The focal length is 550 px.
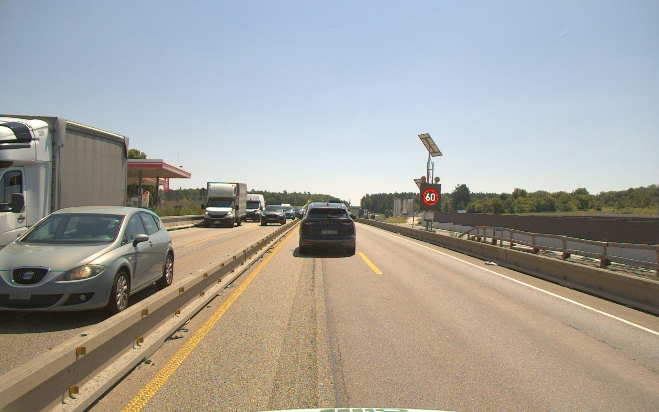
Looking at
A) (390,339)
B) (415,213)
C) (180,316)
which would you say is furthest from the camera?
(415,213)

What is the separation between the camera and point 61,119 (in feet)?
38.7

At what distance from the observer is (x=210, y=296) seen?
28.2 ft

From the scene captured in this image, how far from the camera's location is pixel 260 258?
615 inches

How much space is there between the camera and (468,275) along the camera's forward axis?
1244cm

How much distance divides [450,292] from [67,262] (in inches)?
246

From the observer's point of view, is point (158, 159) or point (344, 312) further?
point (158, 159)

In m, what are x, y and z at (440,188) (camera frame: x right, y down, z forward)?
(6.78, -0.86, 35.69)

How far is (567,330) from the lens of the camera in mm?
6955

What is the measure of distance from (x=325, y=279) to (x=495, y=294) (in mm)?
3460

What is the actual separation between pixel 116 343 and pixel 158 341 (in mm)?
1069

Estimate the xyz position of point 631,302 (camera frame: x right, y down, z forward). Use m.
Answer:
(5.16, 1.66, 9.65)

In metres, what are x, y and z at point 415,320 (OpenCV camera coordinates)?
(1.10, 1.52, 7.55)

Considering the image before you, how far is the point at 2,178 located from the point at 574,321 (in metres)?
11.3

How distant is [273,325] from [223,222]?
32.4 metres

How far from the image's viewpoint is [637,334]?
6960 millimetres

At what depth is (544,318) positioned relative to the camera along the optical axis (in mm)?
7811

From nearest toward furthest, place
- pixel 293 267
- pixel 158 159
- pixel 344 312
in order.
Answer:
pixel 344 312, pixel 293 267, pixel 158 159

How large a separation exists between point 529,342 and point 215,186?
35929 mm

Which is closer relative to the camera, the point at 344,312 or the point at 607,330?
the point at 607,330

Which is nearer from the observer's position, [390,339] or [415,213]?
[390,339]

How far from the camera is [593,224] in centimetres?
7469

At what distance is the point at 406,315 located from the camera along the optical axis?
25.9 feet
